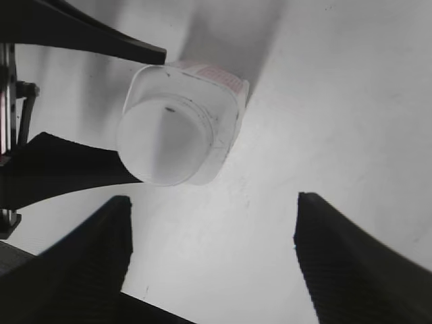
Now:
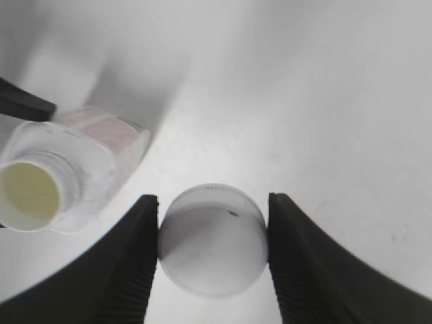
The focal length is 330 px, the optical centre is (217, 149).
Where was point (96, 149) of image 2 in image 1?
[220, 89]
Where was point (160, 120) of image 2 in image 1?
[259, 67]
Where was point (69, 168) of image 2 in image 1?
[198, 110]
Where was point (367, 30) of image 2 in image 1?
out of view
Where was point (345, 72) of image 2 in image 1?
out of view
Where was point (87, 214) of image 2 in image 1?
[214, 165]
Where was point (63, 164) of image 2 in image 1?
[193, 105]
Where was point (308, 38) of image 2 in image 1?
out of view
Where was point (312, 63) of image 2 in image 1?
out of view
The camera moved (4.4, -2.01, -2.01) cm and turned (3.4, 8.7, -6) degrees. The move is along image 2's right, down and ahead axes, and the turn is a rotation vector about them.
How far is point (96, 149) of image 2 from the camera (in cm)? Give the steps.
In image 1: (220, 89)
Lens distortion: small
Corrected for the turn = (220, 89) rotated by (-3.4, -8.7, 6) degrees = (175, 107)
Parallax in x = 175 - 96 = 79 px
Pixels from centre = 175 - 217 = -42 px
Depth = (focal length * move right - pixels from centre * move ahead) / parallax = (330 * 4.4 - (-42) * (-2.01)) / 79 = (1452 - 84.42) / 79 = 1367.58 / 79 = 17.3 cm
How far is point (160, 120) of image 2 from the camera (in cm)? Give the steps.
In image 1: (259, 67)
Lens distortion: small
Corrected for the turn = (259, 67) rotated by (-3.4, -8.7, 6) degrees = (216, 90)
Parallax in x = 216 - 160 = 56 px
Pixels from centre = 216 - 217 = -1 px
Depth = (focal length * move right - pixels from centre * move ahead) / parallax = (330 * 4.4 - (-1) * (-2.01)) / 56 = (1452 - 2.01) / 56 = 1449.99 / 56 = 25.9 cm
